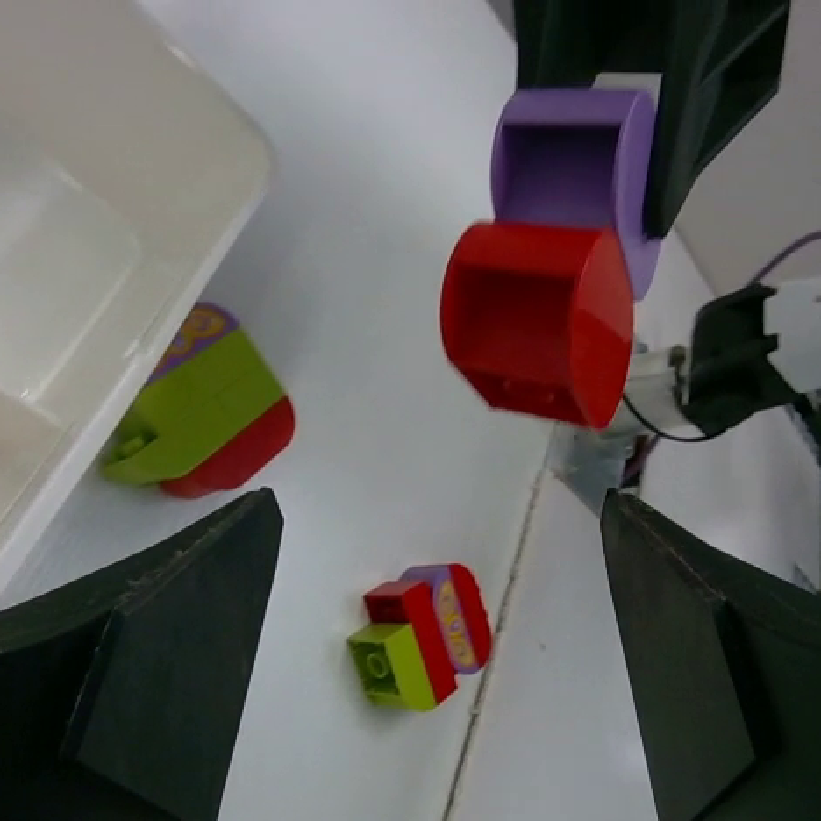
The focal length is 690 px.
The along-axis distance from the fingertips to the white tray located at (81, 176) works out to 191 mm.
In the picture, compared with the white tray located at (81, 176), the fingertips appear lower.
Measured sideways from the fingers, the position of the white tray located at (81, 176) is 159 mm to the left.
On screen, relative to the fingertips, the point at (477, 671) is lower.
